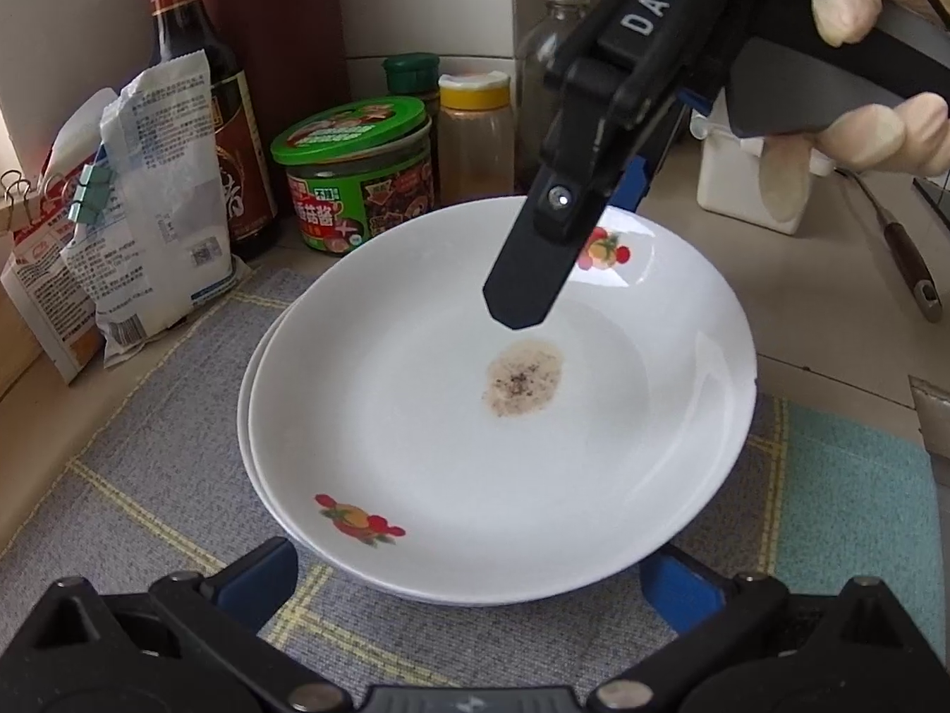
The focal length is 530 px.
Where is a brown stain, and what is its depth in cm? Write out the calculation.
Position in the image: (524, 381)
Opposite edges: (487, 375), (559, 383)
Span in pixels = √((559 - 487)² + (383 - 375)²) = 72 px
Actual span ≈ 2.7 cm
Depth = focal length × actual span / span in pixels = 530 × 2.7 / 72 = 19.9 cm
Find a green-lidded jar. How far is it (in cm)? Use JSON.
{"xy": [353, 176], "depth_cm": 27.7}
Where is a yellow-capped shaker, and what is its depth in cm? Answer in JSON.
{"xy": [477, 134], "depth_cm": 31.1}
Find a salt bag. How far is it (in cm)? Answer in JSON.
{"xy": [152, 190], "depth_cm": 23.7}
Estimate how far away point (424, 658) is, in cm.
16.1
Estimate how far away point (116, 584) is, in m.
0.175
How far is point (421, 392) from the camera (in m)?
0.200
